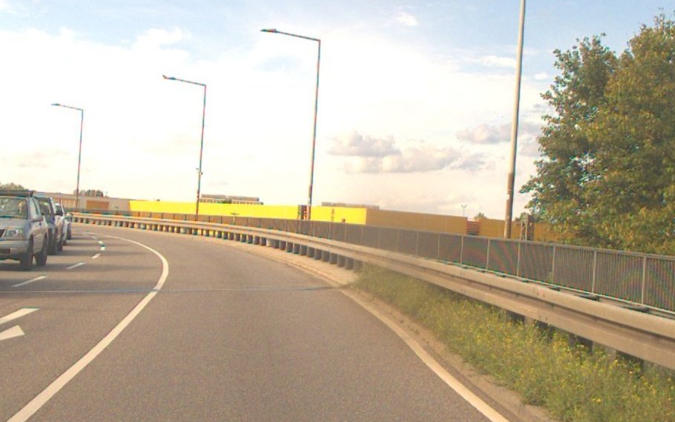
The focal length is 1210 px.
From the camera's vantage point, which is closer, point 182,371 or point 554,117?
point 182,371

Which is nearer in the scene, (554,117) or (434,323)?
(434,323)

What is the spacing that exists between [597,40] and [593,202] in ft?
20.5

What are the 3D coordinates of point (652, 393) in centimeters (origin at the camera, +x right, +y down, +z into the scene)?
(219, 121, 859)

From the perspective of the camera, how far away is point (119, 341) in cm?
1374

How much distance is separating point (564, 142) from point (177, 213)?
49962 millimetres

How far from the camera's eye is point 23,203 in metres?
28.1

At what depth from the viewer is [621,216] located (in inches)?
1039

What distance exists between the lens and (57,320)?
16.0 meters

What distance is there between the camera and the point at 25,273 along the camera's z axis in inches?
1008

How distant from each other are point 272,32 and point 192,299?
32649 mm

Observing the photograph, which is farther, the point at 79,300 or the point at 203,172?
the point at 203,172

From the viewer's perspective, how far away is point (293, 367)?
38.3 ft

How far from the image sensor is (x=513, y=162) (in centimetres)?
2753

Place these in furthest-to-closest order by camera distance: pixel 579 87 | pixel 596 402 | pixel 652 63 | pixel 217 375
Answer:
1. pixel 579 87
2. pixel 652 63
3. pixel 217 375
4. pixel 596 402

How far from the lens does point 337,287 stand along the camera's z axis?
24.3 metres

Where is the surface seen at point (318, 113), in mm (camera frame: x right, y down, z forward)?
(-834, -4036, 52377)

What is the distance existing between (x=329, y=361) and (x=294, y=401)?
2.62m

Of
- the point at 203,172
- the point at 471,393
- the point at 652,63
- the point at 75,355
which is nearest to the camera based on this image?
the point at 471,393

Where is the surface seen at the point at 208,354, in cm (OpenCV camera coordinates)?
(-136, 144, 1268)

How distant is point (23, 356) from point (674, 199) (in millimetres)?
16370

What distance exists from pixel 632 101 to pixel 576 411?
17.3 m

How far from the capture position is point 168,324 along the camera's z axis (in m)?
15.9
